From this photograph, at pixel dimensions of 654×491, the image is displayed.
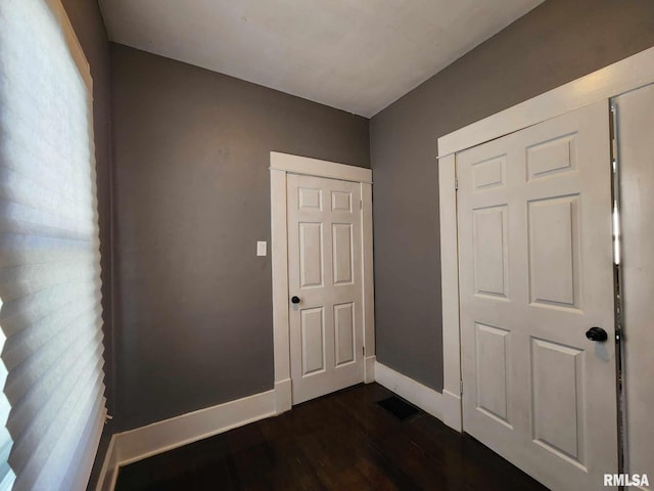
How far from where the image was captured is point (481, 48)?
1.76 m

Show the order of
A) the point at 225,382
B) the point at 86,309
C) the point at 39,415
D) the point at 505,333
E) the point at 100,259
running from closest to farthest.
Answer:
the point at 39,415
the point at 86,309
the point at 100,259
the point at 505,333
the point at 225,382

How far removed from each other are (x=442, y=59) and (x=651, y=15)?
1.00m

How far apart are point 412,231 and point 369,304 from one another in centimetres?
84

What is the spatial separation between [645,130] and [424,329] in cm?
167

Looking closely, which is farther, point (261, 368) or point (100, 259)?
point (261, 368)

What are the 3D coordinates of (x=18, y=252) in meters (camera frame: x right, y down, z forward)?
(-0.72, 0.02, 0.63)

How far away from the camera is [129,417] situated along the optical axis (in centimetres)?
171

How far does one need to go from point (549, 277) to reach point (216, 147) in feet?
7.51

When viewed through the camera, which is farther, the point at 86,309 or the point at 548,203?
the point at 548,203

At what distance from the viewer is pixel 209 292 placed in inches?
77.7

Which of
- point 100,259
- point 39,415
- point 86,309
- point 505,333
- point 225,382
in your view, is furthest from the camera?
point 225,382

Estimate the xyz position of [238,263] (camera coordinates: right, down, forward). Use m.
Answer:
(-0.68, 0.14, 2.08)

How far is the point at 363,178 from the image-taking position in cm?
266

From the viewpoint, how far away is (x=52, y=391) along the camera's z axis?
2.41ft

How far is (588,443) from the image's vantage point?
52.6 inches

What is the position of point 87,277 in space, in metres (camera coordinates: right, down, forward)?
(-1.01, 0.14, 1.14)

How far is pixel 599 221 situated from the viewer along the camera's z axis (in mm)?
1296

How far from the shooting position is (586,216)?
1334 mm

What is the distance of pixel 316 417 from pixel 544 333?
1.66 meters

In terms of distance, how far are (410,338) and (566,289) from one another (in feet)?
3.94

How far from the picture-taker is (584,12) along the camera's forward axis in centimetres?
134

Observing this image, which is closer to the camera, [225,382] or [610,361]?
[610,361]
